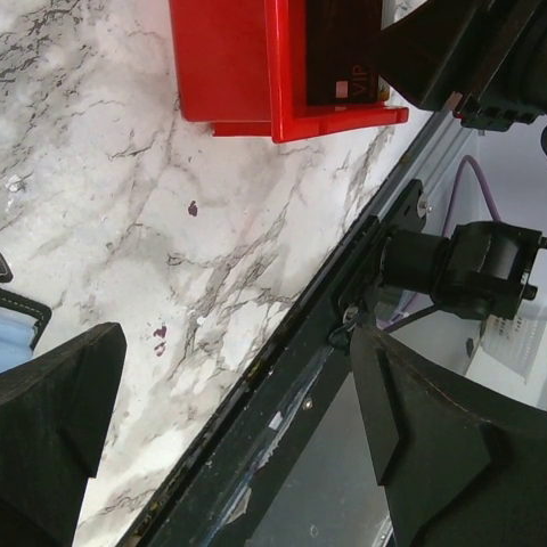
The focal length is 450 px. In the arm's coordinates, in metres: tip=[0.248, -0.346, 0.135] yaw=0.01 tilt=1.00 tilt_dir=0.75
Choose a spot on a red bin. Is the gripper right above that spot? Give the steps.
Red bin: pixel (238, 48)
Where the gripper would land: (65, 275)
Gap right in the image ~ 0.071 m
Gap up in the image ~ 0.108 m
Image right, in the arm's axes = (cos(yaw), sin(yaw)) = (cos(0.01), sin(0.01)) = (1.000, 0.010)
Image up, in the arm's axes = (-sin(yaw), cos(yaw)) = (-0.010, 1.000)
Move = gap right * image right + gap up * image up = 0.071 * (1.000, 0.010) + 0.108 * (-0.010, 1.000) = (0.070, 0.109) m
Goal = tip + move = (0.248, -0.346) + (0.070, 0.109) = (0.318, -0.237) m
Length of the move = sqrt(0.070**2 + 0.109**2) = 0.130 m
Lined up (within 0.02 m)? 0.130 >= 0.02, so no
